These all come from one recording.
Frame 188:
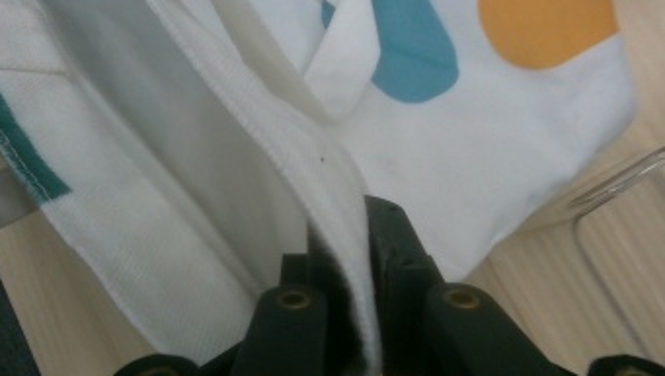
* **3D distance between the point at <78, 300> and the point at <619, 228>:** 13.3 inches
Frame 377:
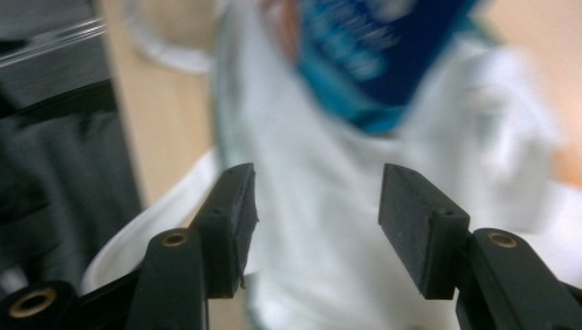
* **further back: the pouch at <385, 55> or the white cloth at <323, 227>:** the white cloth
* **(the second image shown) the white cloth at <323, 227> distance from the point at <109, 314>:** 5.5 inches
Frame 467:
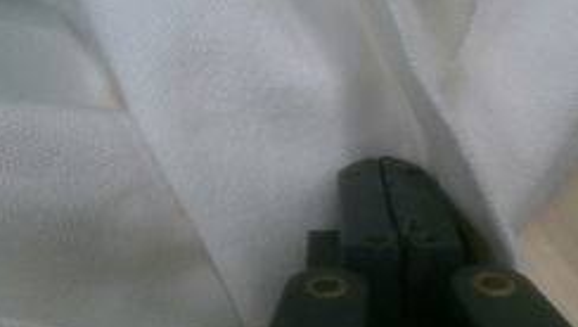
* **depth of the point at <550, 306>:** 2.5 inches
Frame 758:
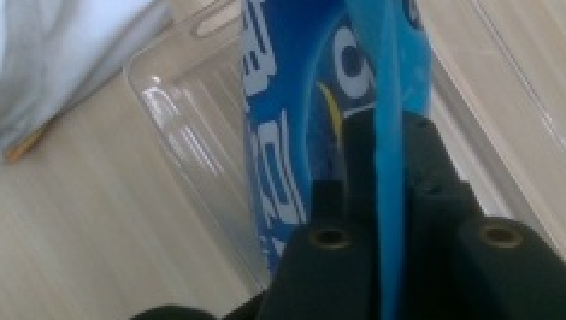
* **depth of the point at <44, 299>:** 12.7 inches
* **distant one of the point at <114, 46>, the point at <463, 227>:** the point at <114, 46>
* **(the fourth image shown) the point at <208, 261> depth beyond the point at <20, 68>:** 2.2 inches
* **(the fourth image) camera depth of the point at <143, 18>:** 11.3 inches
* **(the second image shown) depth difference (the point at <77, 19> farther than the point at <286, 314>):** 28.9 inches
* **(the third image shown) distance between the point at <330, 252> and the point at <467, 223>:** 0.9 inches
